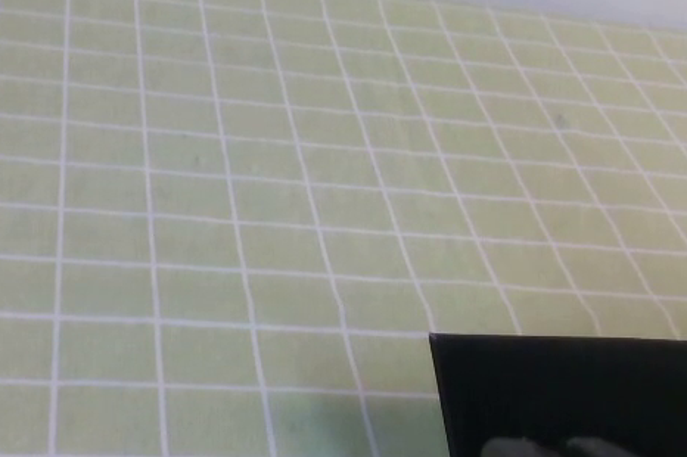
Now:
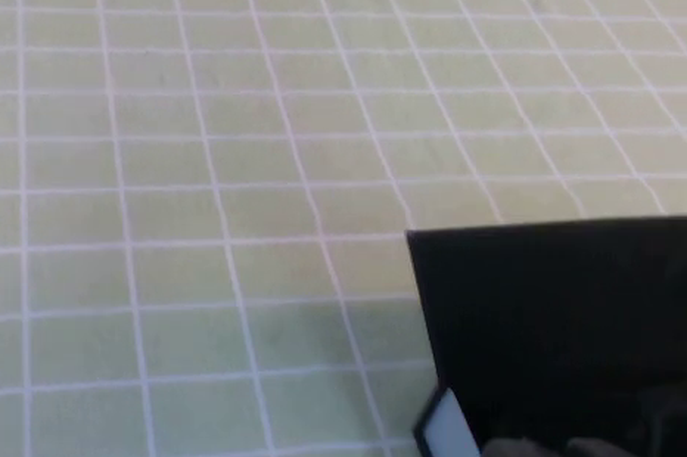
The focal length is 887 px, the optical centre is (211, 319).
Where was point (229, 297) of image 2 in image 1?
[252, 381]
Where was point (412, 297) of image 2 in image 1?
[431, 398]
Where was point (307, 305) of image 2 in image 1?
[328, 396]
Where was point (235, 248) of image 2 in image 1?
[260, 333]
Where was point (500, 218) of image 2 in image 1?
[517, 326]
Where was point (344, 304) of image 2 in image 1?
[364, 399]
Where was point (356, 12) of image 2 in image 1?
[386, 113]
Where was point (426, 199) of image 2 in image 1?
[447, 301]
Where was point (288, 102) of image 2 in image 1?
[318, 194]
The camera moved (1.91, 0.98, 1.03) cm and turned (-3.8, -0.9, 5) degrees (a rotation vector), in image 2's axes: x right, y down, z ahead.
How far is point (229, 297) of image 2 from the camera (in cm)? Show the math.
Same point in image 1: (252, 381)
Lens distortion: small
With the camera's turn undone = (252, 381) rotated by (3.8, 0.9, -5) degrees = (269, 318)
Shift in x = 269 - 229 = 40 px
Pixels from centre = 269 - 211 = 58 px
Depth = (focal length * move right - pixels from centre * move ahead) / shift = (887 * 1.91 - 58 * 1.03) / 40 = (1694.17 - 59.74) / 40 = 1634.43 / 40 = 40.9 cm
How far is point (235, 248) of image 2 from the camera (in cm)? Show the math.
Same point in image 1: (260, 333)
Lens distortion: small
With the camera's turn undone = (260, 333) rotated by (3.8, 0.9, -5) degrees = (273, 269)
Shift in x = 273 - 235 = 38 px
Pixels from centre = 273 - 211 = 62 px
Depth = (focal length * move right - pixels from centre * move ahead) / shift = (887 * 1.91 - 62 * 1.03) / 38 = (1694.17 - 63.86) / 38 = 1630.31 / 38 = 42.9 cm
